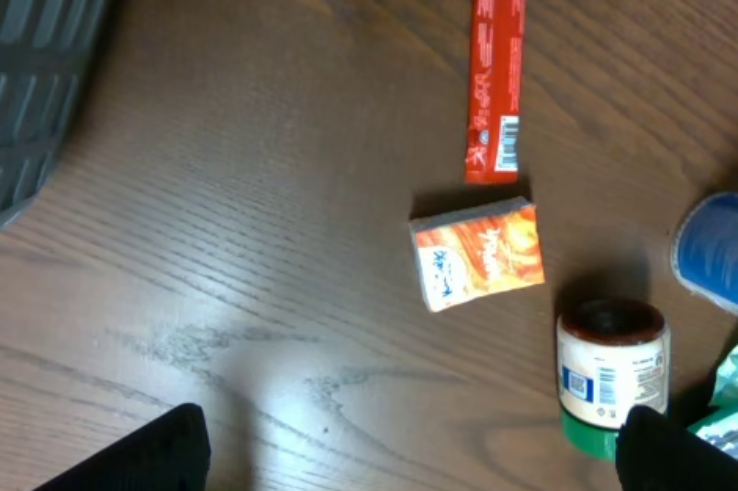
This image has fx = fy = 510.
Question: Must the jaws be moved left so they line up with the green lid? Answer in JSON.
Answer: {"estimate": false}

Question: What forward distance along the approach axis separates the fingertips from the green lid? Use centimetres. Round it. Answer in JSON.
Answer: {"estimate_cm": 17}

Question: Should the hand be moved left or right to match up with the orange packet? Answer in JSON.
Answer: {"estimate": "right"}

Question: Along the gripper's forward direction, how far do the fingertips have left to the red stick pack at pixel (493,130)? Use centimetres. Round it. Answer in JSON.
Answer: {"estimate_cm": 23}

Question: Please give the horizontal and the vertical move that line up the jaws with the red stick pack. Use centimetres. Round it. Answer in JSON. Count right and down as positive.
Answer: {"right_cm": 5, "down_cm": -1}

